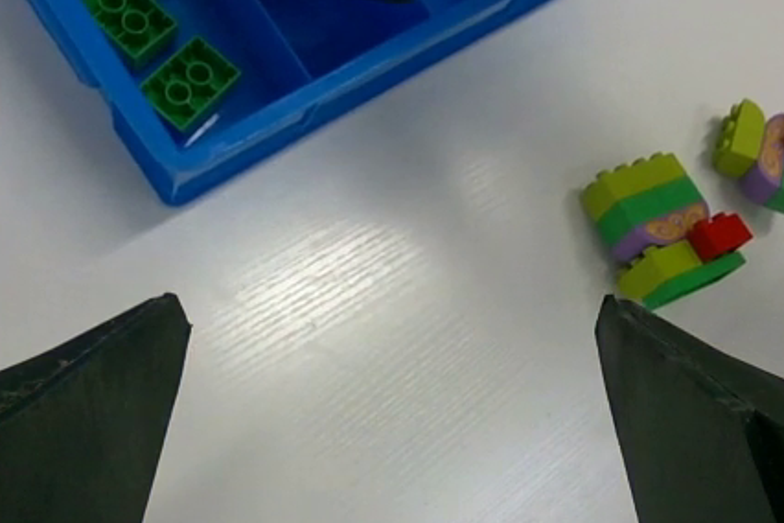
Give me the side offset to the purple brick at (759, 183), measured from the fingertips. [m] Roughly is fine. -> My estimate is 0.25 m right.
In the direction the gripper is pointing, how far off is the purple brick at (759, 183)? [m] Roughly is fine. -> Close to 0.26 m.
